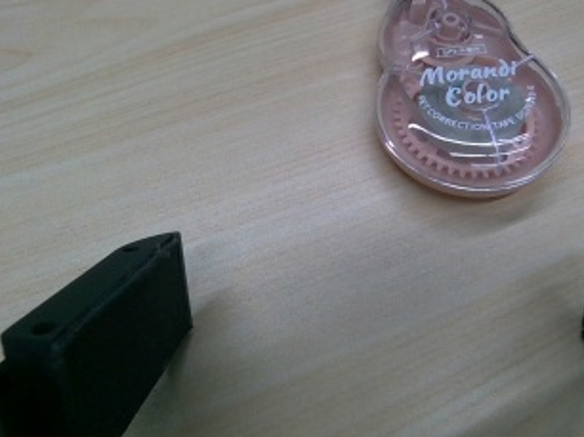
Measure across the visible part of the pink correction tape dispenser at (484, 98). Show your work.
Physical span: about 5.1 cm
Edges: (378, 98), (565, 98)
Span in the image = 565 - 378 = 187 px
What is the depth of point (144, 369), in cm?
7.0
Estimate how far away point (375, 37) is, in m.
0.139
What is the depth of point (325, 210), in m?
0.110
